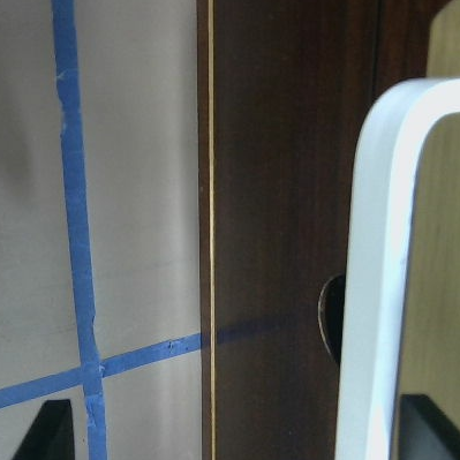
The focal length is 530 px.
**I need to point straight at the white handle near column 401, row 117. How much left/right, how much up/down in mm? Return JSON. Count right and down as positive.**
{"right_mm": 33, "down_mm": -84}

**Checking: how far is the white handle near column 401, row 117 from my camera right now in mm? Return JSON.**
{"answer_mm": 116}

